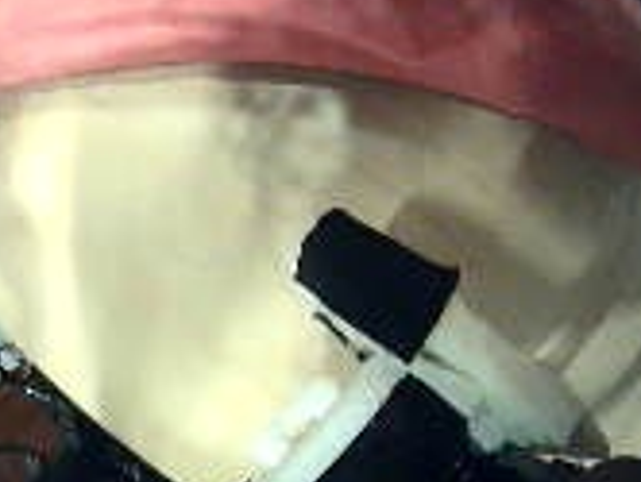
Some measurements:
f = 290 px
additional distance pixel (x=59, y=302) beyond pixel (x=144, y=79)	3.8 centimeters
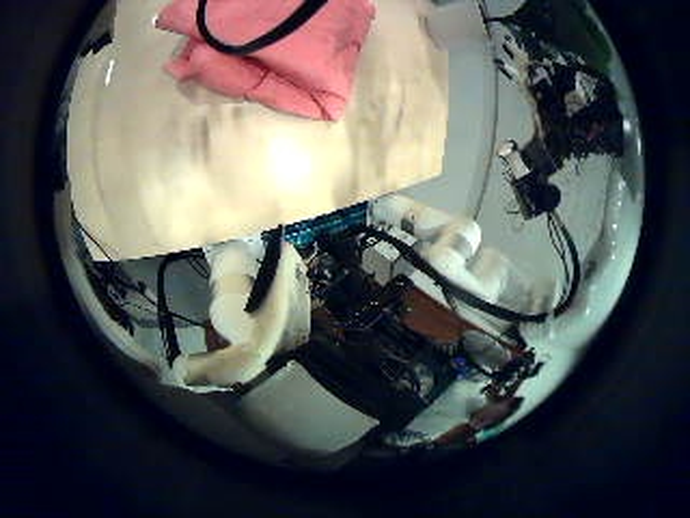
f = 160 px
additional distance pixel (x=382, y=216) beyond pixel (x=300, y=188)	17.3 centimeters
